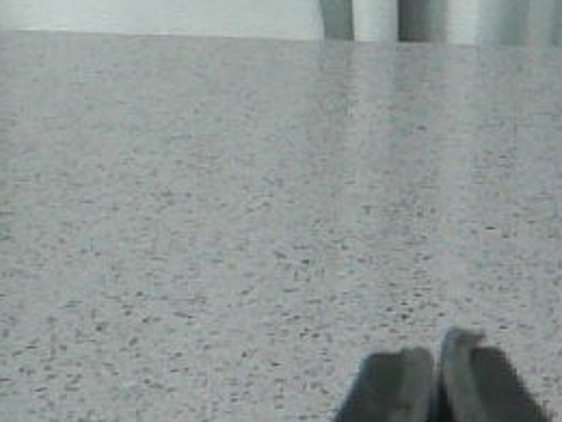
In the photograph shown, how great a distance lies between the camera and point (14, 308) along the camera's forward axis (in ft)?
1.121

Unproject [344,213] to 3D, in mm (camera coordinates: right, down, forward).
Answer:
(24, 1, 405)

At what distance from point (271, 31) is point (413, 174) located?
0.236 metres

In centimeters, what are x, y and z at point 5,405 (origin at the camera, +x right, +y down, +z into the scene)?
(-7.1, 5.0, 29.3)

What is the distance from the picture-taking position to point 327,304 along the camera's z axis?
33.9 centimetres

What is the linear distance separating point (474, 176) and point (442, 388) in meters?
0.334

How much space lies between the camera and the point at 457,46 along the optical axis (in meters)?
0.634

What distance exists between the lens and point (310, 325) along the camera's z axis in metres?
0.326

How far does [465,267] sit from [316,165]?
10.9 centimetres

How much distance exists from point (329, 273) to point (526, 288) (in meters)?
0.066

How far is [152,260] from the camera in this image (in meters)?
0.371

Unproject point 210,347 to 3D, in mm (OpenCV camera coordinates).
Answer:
(-20, 39, 316)

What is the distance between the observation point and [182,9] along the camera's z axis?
2.128ft

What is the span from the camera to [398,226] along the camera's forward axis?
0.393m

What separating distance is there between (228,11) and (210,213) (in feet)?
0.880

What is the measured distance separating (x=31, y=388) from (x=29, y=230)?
0.106 m

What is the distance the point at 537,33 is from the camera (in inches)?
26.61

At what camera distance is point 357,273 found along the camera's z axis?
0.357 m
